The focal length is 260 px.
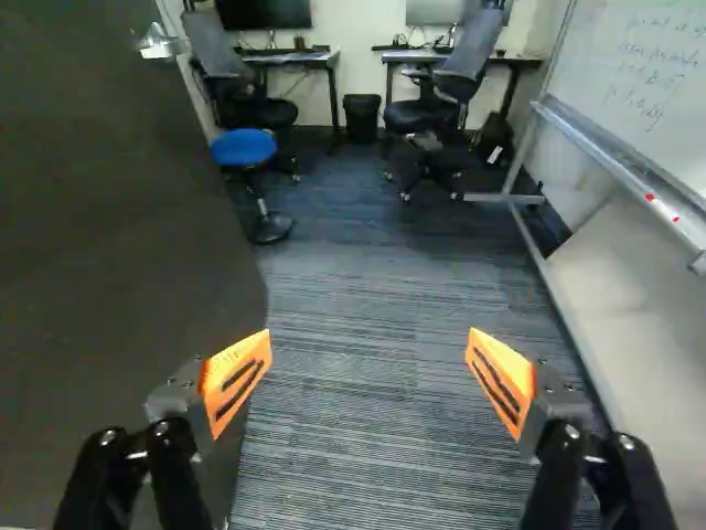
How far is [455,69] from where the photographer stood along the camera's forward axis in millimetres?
1657

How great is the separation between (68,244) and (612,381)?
151.8 centimetres

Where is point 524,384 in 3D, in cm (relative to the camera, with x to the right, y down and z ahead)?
(7.7, 5.2, 12.5)

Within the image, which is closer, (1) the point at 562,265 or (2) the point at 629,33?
(2) the point at 629,33

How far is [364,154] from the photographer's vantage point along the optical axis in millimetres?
2570

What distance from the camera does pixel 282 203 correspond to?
6.430ft

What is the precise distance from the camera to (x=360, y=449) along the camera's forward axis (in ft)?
2.872

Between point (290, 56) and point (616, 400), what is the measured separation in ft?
9.729

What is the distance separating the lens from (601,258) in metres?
1.089

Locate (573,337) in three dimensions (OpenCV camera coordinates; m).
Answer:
(0.880, 0.259, 1.094)

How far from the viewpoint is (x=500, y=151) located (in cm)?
225.8

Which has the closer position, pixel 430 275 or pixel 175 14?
pixel 430 275

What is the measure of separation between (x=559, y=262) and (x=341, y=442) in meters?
1.314

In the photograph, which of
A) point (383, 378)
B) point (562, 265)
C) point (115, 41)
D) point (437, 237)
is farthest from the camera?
point (437, 237)

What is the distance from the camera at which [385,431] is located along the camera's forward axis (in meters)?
0.912

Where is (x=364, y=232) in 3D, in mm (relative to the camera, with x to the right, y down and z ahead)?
(9, -279, 1705)

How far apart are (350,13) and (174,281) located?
2.799 metres

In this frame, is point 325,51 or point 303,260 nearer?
point 303,260

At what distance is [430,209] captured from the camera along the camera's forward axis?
187.8cm

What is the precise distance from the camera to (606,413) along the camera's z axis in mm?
921

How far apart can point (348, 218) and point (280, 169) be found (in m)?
0.921

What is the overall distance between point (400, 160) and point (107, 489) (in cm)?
265.7

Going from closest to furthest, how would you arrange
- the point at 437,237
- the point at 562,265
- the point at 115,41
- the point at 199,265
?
1. the point at 115,41
2. the point at 199,265
3. the point at 562,265
4. the point at 437,237
